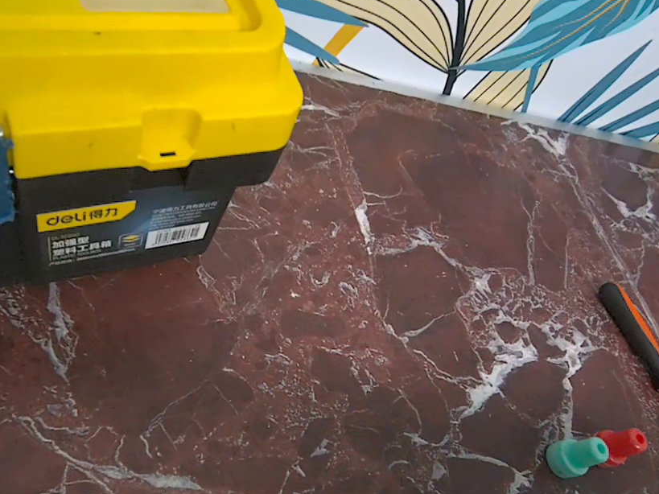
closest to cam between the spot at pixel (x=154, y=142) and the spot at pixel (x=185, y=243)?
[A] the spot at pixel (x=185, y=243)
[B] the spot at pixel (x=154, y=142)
[B] the spot at pixel (x=154, y=142)
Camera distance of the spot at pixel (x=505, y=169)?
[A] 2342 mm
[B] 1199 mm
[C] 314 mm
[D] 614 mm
[D] 614 mm
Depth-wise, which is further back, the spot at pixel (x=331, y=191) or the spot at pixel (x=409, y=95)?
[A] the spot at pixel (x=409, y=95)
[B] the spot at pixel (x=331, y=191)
[A] the spot at pixel (x=409, y=95)
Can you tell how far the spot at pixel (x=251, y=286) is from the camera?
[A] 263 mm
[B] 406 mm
[B] 406 mm
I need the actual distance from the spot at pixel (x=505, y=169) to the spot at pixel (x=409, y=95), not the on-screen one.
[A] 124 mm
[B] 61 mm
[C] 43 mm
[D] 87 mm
[A] 124 mm
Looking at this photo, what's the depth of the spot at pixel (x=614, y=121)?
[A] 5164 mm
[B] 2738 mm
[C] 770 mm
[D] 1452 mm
[C] 770 mm
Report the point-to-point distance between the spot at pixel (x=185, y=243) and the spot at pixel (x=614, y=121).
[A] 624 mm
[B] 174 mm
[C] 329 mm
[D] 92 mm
[A] 624 mm
